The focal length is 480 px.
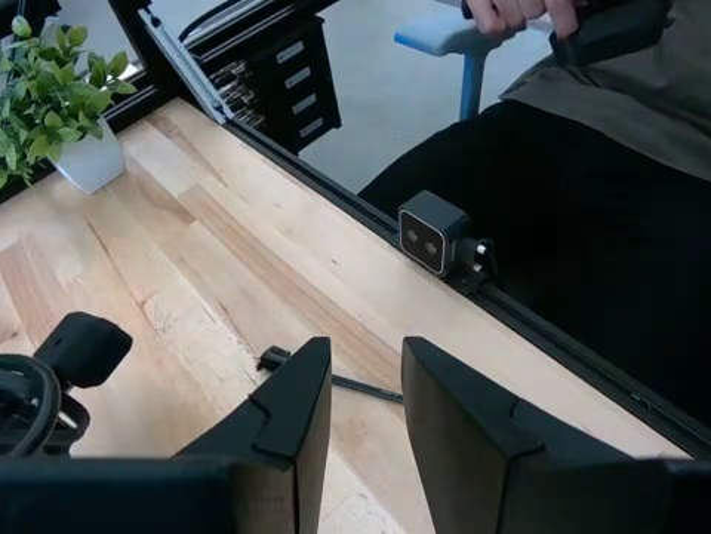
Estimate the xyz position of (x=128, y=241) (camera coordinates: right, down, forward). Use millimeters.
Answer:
(-218, -25, 444)

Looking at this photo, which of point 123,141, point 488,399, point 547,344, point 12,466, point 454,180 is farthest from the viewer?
point 454,180

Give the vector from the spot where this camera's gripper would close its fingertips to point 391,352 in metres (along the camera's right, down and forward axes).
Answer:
(0.021, 0.038, 0.223)

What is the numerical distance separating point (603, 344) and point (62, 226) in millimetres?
558

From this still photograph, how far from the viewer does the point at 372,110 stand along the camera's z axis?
1793mm

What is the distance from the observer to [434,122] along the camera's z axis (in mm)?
1696

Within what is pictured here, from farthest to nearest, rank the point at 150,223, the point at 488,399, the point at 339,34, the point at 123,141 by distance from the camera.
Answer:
the point at 339,34 → the point at 123,141 → the point at 150,223 → the point at 488,399

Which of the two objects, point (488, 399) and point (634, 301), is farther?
point (634, 301)

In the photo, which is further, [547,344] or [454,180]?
[454,180]

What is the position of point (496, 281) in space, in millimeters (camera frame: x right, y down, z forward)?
(100, 10, 348)

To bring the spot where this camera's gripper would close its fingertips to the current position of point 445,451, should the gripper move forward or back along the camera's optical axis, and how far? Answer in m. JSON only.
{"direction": "back", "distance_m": 0.030}

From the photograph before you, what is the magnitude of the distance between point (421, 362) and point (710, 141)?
633 mm

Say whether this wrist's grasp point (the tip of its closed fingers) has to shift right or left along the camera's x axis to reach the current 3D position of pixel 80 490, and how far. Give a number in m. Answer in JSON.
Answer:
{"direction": "left", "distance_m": 0.023}

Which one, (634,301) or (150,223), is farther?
(634,301)

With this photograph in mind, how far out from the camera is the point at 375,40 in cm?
211.1

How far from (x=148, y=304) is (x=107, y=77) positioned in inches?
8.76

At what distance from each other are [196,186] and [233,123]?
99mm

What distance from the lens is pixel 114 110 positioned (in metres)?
0.556

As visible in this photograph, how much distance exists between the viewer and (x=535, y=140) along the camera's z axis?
2.097ft

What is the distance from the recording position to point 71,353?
0.833 ft

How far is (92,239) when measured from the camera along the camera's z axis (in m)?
0.454

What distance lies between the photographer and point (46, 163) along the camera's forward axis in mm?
531

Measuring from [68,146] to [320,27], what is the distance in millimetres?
387

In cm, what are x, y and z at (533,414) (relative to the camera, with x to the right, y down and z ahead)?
(2.6, 2.1, 7.1)

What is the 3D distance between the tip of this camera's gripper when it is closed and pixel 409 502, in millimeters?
201

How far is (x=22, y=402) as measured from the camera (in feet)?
0.629

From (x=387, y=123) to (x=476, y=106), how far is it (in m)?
0.904
